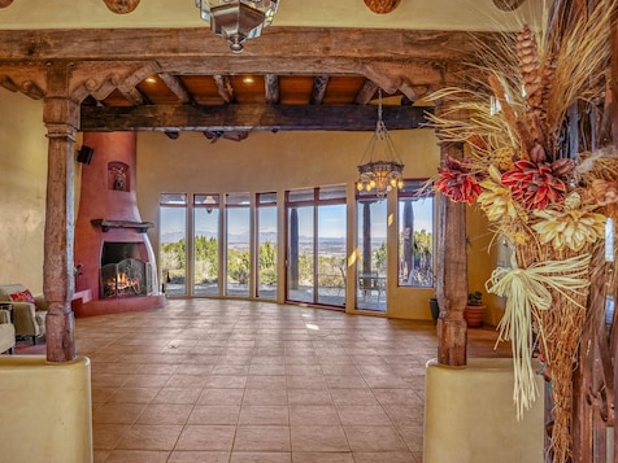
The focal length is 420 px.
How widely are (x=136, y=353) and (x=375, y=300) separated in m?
5.18

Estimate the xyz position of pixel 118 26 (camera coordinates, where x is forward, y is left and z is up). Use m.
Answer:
(2.86, 1.32, 1.42)

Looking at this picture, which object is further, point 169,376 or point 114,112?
point 114,112

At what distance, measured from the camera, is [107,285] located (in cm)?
847

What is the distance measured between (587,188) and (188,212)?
10773 mm

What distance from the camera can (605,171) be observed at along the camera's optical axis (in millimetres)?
1106

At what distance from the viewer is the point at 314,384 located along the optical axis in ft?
14.9

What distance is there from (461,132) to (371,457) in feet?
8.35

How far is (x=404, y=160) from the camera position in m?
8.76

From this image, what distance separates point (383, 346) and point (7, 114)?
21.7 ft

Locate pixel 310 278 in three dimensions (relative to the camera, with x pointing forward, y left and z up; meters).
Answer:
(10.15, -0.02, -1.12)

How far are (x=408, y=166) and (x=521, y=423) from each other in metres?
6.51

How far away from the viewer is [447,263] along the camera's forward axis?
2897mm

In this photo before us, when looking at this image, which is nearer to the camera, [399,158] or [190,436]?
[190,436]

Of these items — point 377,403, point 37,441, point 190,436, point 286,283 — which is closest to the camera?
point 37,441

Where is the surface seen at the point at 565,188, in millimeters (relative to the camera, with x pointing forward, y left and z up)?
(1127, -635, 106)

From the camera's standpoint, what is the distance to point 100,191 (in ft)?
27.9

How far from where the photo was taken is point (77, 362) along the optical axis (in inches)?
105

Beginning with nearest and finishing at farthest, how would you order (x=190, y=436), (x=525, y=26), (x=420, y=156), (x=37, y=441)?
(x=525, y=26)
(x=37, y=441)
(x=190, y=436)
(x=420, y=156)

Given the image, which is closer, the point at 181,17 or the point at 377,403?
the point at 181,17

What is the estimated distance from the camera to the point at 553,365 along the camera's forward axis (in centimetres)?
128

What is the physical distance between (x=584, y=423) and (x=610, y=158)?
764mm

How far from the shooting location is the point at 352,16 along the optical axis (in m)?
2.99
